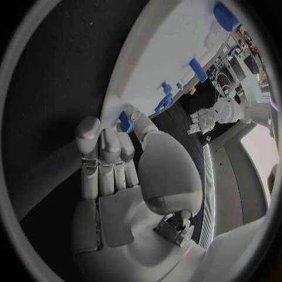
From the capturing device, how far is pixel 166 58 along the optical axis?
6.2 centimetres

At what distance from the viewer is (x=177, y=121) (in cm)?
153.7

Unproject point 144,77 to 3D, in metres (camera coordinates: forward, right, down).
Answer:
(0.071, 0.006, -0.052)

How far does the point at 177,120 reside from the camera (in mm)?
1570

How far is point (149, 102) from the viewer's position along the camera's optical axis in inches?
7.10

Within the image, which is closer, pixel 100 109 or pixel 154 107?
pixel 100 109

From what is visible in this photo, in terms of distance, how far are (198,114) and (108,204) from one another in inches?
18.29

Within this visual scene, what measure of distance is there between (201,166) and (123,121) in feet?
7.377

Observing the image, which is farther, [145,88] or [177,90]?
[177,90]

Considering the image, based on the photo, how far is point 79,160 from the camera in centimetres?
15.5

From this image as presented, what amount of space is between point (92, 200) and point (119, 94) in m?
0.096

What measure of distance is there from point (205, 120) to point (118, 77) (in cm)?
42.2

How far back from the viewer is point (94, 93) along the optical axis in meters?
0.069

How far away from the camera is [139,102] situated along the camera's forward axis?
14.2 centimetres

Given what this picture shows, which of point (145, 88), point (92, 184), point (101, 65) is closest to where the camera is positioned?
point (101, 65)

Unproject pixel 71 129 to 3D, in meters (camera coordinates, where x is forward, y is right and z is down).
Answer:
(0.076, -0.083, -0.011)

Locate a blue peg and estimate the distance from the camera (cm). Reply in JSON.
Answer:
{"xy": [124, 121], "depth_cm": 12.6}

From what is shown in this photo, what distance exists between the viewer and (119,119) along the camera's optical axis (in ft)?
0.445
